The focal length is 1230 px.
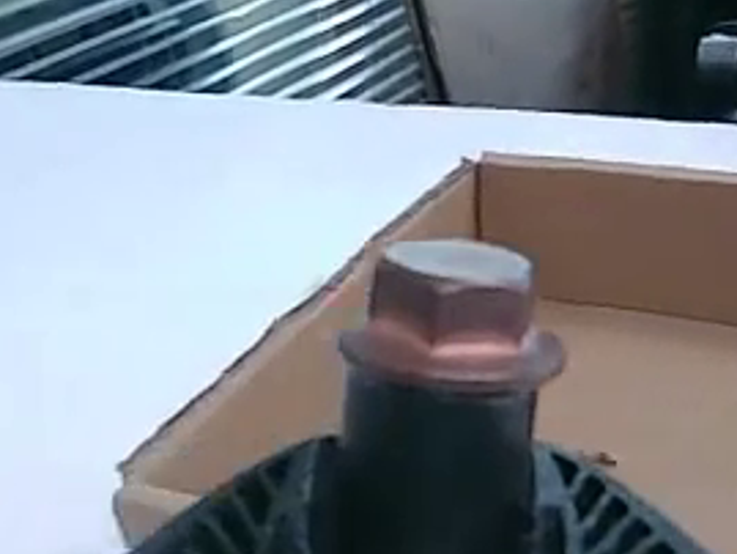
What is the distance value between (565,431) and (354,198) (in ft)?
0.579

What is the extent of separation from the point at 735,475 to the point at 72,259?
0.253 m

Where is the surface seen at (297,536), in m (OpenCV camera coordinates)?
(-0.006, 0.023, 0.112)

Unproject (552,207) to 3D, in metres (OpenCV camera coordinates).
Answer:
(0.049, -0.019, 0.329)

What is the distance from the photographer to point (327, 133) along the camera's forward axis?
50.4 centimetres

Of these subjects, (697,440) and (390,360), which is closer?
(390,360)

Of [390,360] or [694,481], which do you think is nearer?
[390,360]

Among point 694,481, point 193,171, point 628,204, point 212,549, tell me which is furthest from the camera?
point 193,171

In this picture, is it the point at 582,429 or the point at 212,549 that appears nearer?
the point at 212,549

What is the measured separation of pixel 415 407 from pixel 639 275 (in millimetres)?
226

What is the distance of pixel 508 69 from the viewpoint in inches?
39.22

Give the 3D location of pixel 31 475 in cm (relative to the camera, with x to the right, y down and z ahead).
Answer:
(-8.2, 4.9, 31.2)

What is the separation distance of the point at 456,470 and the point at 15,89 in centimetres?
56.5

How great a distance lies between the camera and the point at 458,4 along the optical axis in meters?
0.919

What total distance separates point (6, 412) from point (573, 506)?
25.8 centimetres

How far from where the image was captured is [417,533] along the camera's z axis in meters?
0.113

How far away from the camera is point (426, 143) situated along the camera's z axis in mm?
476

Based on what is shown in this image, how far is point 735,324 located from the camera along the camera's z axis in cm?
31.3

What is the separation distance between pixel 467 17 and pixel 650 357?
0.664m

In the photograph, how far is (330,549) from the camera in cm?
11.8

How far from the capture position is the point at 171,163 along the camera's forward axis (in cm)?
50.3

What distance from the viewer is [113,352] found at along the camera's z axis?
36.3 centimetres

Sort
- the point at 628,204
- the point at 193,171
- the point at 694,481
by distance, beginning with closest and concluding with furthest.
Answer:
the point at 694,481
the point at 628,204
the point at 193,171
